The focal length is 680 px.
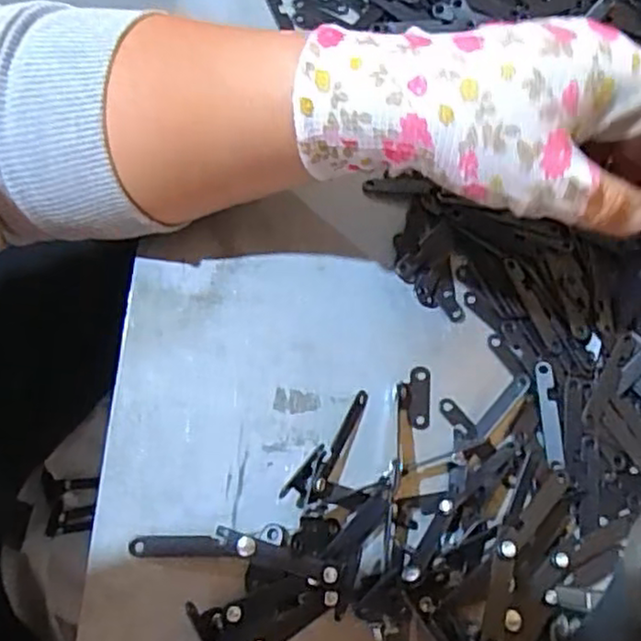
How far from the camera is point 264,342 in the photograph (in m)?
0.32

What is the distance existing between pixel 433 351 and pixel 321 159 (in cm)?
11.5

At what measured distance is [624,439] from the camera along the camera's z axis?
326 millimetres

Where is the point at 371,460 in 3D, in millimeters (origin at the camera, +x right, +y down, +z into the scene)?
(23, 64, 314)

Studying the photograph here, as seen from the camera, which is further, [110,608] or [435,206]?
[435,206]

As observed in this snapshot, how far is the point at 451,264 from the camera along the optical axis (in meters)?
0.35

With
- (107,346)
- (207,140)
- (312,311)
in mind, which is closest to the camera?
(207,140)

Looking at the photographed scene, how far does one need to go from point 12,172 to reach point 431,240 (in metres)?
0.20

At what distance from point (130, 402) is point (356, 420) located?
0.333 ft

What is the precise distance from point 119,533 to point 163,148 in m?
0.16

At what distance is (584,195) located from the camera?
0.813 feet

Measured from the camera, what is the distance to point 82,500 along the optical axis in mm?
585

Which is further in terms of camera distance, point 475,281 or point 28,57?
point 475,281

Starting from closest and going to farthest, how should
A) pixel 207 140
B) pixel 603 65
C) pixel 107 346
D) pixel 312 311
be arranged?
1. pixel 603 65
2. pixel 207 140
3. pixel 312 311
4. pixel 107 346

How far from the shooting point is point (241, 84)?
0.854ft

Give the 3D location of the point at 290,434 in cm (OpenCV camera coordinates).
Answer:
(-1.4, 5.2, 31.0)

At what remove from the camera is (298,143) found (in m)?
0.26

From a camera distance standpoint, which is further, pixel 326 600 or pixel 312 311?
pixel 312 311

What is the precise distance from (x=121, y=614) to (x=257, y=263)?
164 mm

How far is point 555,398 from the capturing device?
0.33 meters

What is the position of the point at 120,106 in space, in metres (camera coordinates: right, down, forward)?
(-0.079, -0.084, 0.270)

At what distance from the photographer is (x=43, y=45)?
280mm

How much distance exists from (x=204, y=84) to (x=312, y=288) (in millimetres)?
109
